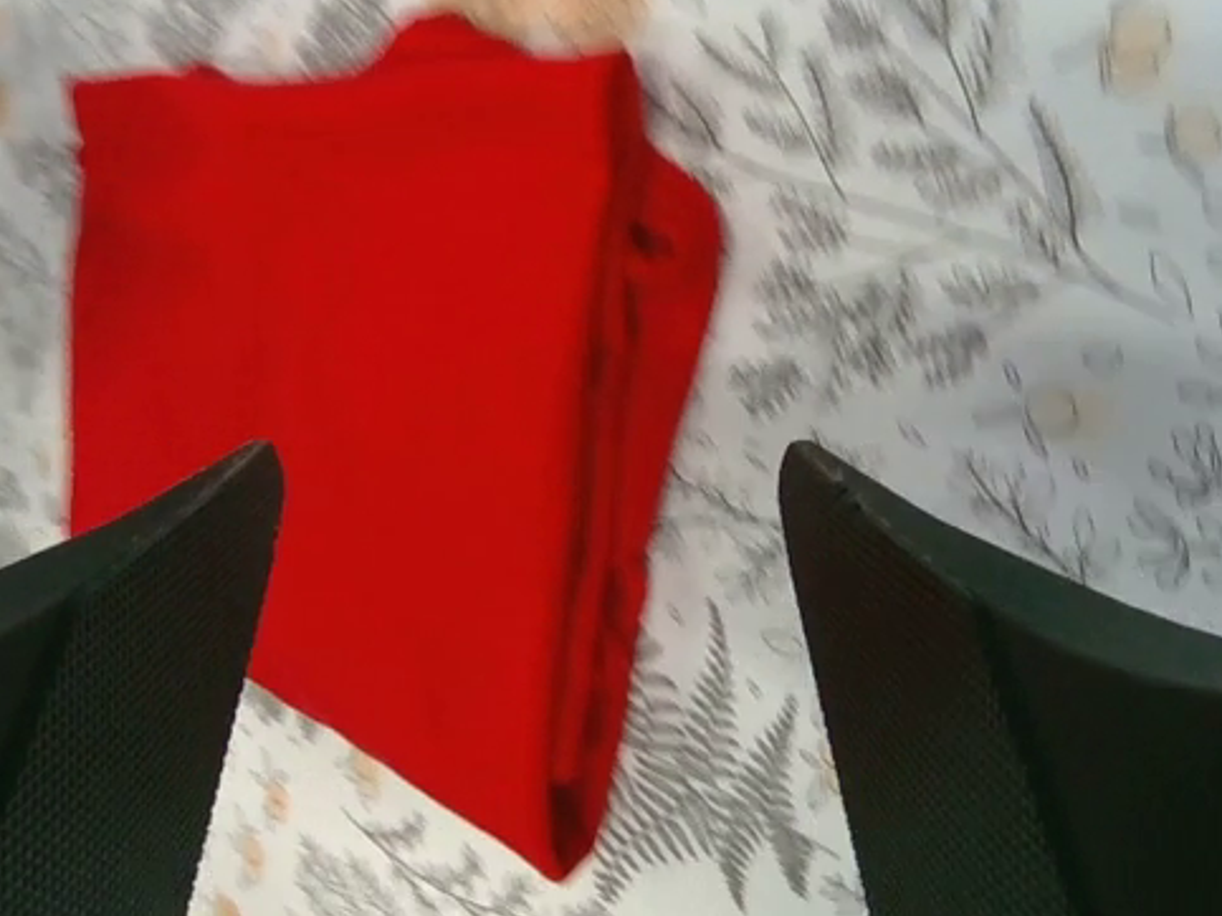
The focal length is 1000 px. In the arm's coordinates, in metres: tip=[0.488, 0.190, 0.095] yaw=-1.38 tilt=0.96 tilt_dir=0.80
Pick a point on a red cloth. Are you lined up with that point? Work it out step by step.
Red cloth: at (426, 272)
Going straight down, the gripper lands at: (798, 376)
Gap right in the picture: about -0.102 m
Gap up in the picture: about 0.020 m
Picture right, in the arm's axes = (cos(yaw), sin(yaw)) = (cos(-1.38), sin(-1.38)) = (0.190, -0.982)
Picture up, in the arm's axes = (-sin(yaw), cos(yaw)) = (0.982, 0.190)
Move = gap right * picture right + gap up * picture up = -0.102 * (0.190, -0.982) + 0.020 * (0.982, 0.190) = (0.000, 0.104) m
Goal = tip + move = (0.488, 0.190) + (0.000, 0.104) = (0.488, 0.294) m
Distance to move = sqrt(0.000^2 + 0.104^2) = 0.104 m
Lined up (within 0.02 m)? 0.104 >= 0.02, so no
